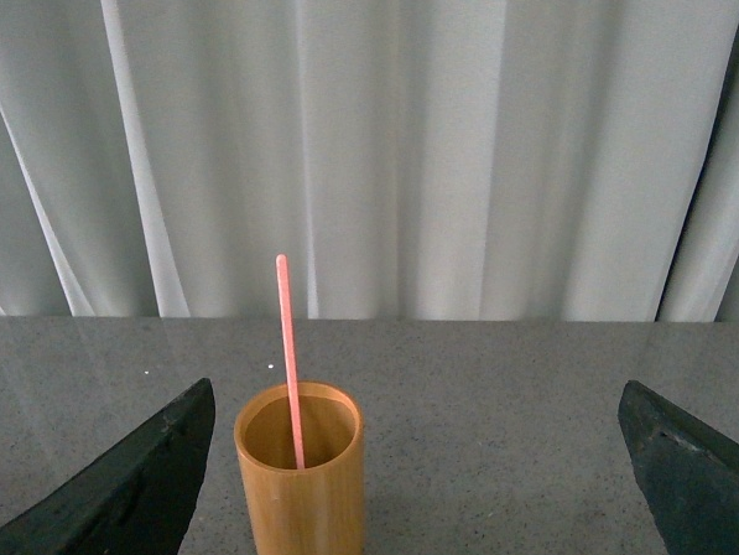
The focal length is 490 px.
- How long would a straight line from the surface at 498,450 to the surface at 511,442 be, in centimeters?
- 1.7 centimeters.
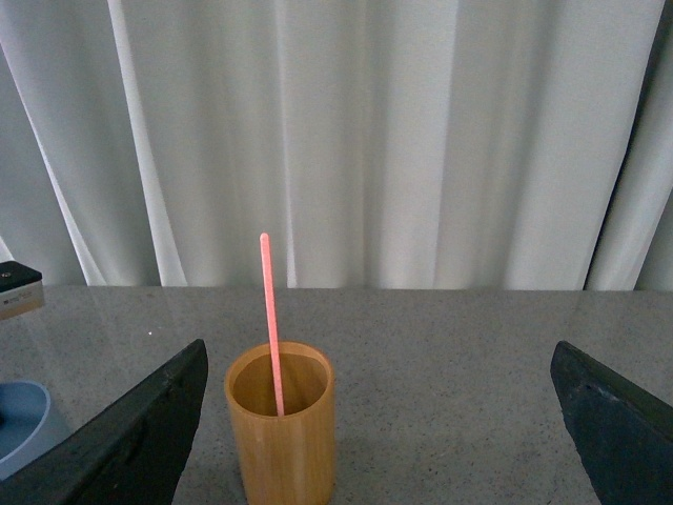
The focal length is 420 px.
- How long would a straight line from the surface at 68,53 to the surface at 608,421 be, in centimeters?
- 62.6 centimeters.
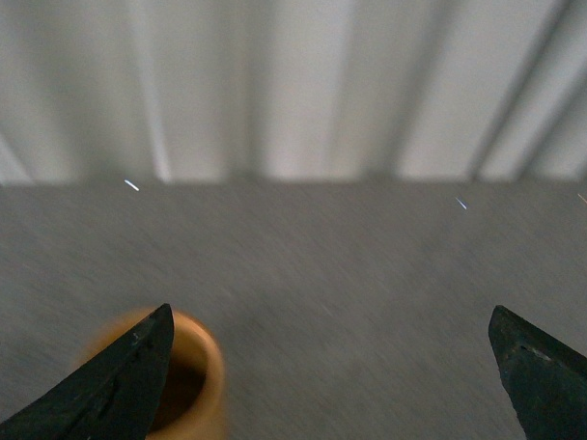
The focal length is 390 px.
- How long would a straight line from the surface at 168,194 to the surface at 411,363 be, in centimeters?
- 35.1 centimeters.
